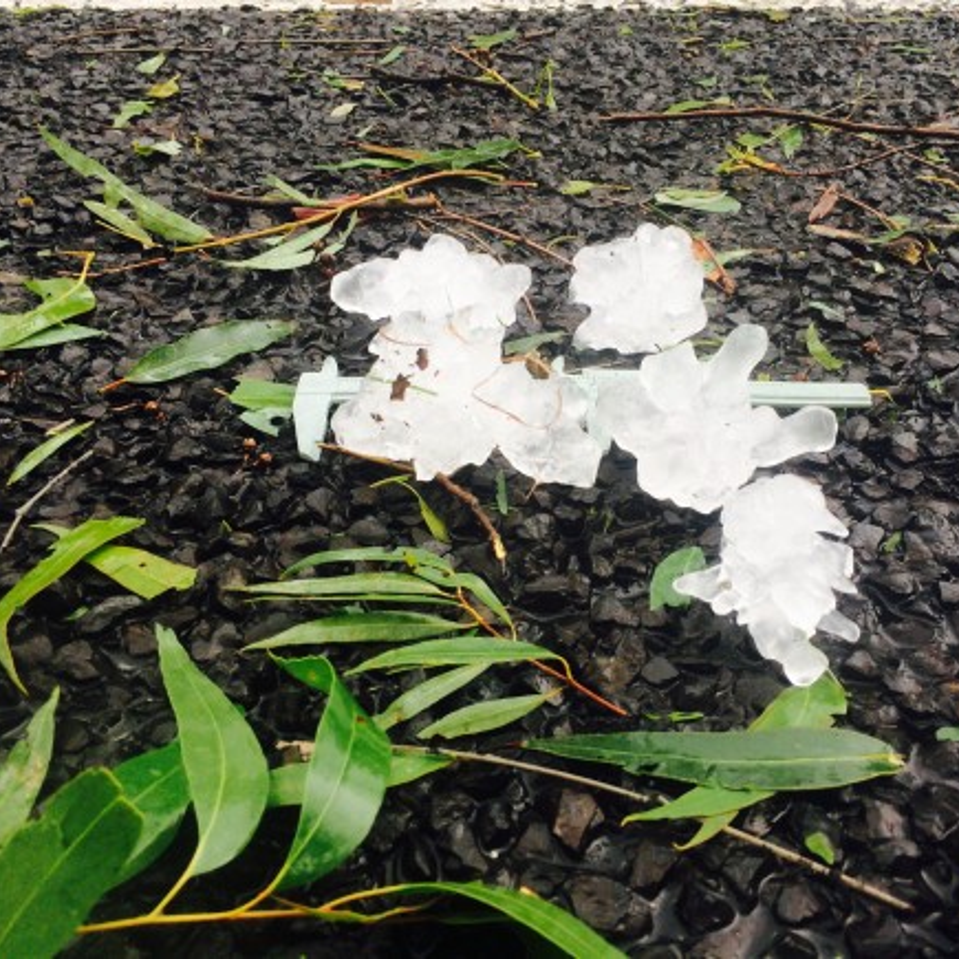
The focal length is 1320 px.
Q: Determine the physical width of the clumped ice chunk at (x=704, y=422).
A: Close to 65 mm.
Q: Please compute the straight-line distance between the twig at (x=644, y=796) and the clumped ice chunk at (x=704, y=422).
A: Roughly 107 mm in a straight line.
Q: I'd like the distance from the camera to the green leaf at (x=737, y=755).
A: Roughly 301 mm from the viewpoint.
Q: What would the green leaf at (x=737, y=755) measure tip to tip?
A: It comes to about 86 mm.
